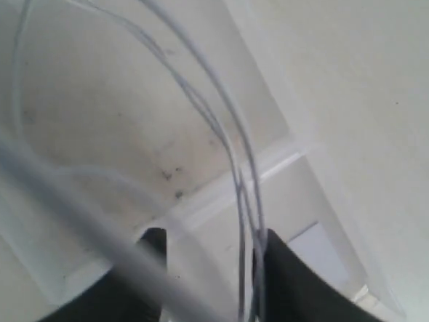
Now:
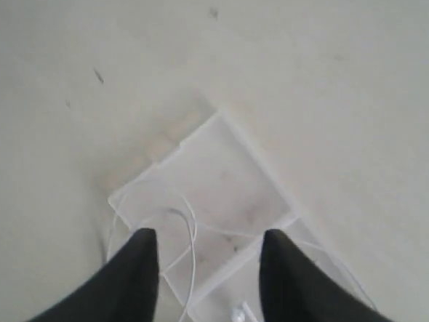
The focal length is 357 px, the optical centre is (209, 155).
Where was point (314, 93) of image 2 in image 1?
out of view
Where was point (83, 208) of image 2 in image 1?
out of view
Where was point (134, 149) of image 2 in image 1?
out of view
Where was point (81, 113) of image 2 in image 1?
out of view
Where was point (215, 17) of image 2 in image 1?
out of view
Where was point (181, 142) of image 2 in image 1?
out of view
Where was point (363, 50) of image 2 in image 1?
out of view
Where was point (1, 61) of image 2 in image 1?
out of view
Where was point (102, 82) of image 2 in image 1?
out of view
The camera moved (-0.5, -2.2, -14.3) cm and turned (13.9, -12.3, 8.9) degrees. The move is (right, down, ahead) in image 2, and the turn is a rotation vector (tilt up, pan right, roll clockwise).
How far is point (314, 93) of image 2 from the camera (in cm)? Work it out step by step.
Match in image 1: out of view, so can't triangulate
Depth: about 29.5 cm
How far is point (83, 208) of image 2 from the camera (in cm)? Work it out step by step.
Match in image 1: out of view, so can't triangulate
Depth: about 28.2 cm
